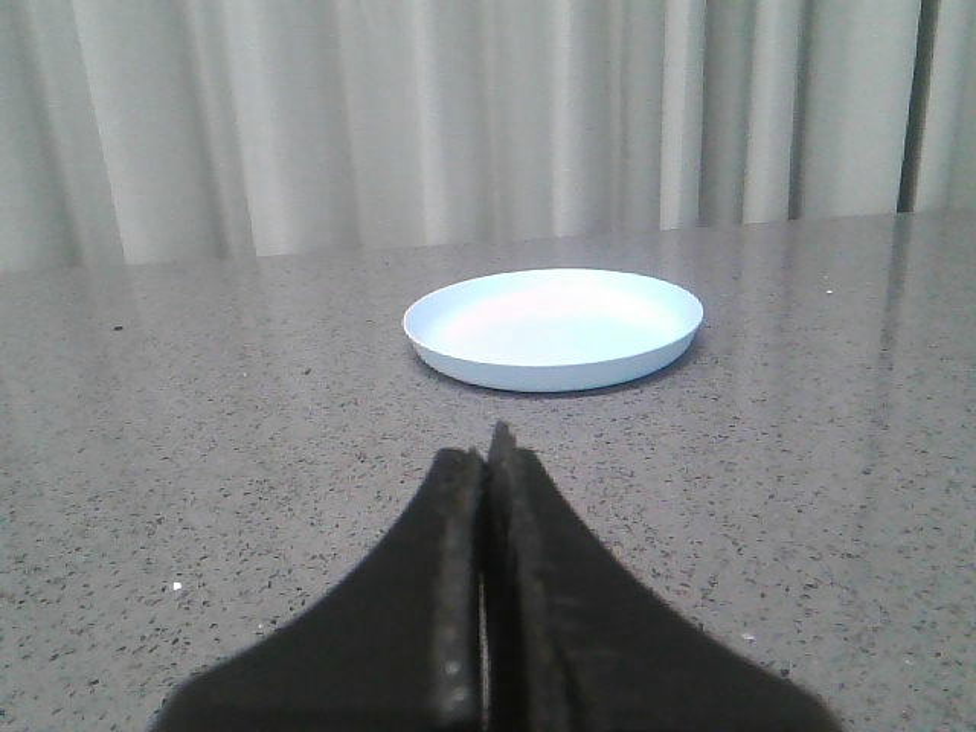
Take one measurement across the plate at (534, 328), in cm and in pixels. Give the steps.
Real size ≈ 17.6 cm
Opposite edges: (404, 330), (696, 330)
Apparent size = 696 − 404 = 292 px
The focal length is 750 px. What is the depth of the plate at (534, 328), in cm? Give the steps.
Distance = focal length × real size ÷ apparent size = 750 × 17.6 ÷ 292 = 45.2 cm
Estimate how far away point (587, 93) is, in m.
0.721
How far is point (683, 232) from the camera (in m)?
0.742
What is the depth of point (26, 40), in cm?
69.6
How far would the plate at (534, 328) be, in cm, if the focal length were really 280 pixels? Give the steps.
Distance = focal length × real size ÷ apparent size = 280 × 17.6 ÷ 292 = 16.9 cm
